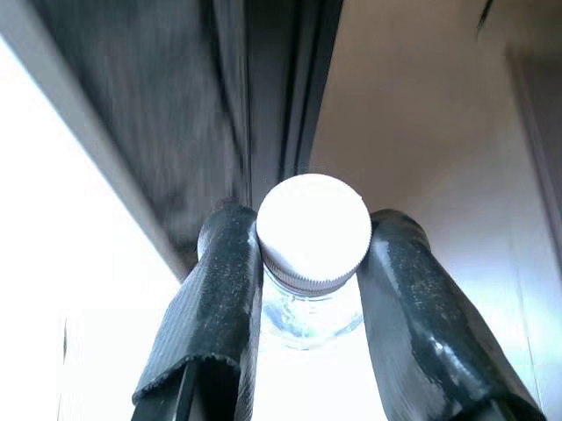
Please tell me the depth of the spot at pixel (522, 274) as seen from the camera. A rough figure will do. Write numbers in words. -> Ninety centimetres
Relative to the camera, is the spot at pixel (290, 205) nearer than the spot at pixel (559, 336)? -> Yes
Depth reading at the spot at pixel (339, 246)? A rough figure will do. Write numbers in words. -> Eight centimetres
Using depth, how far is the spot at pixel (559, 336) from the spot at pixel (339, 246)? A rough figure will do. Write numbers in words. -> One hundred four centimetres
Is the spot at pixel (327, 236) less than 10 centimetres out from the lens? -> Yes
camera to the spot at pixel (325, 395) distance pls
A rough figure will do. Write numbers in words. -> Seventy-three centimetres
What depth would a depth sensor at the camera report for the spot at pixel (539, 164)? A rough figure will do. Write numbers in words. -> One hundred centimetres
Estimate the distance that separates the spot at pixel (290, 205) and the spot at pixel (539, 164). A rough figure will do. Write numbers in words. -> One hundred eighteen centimetres
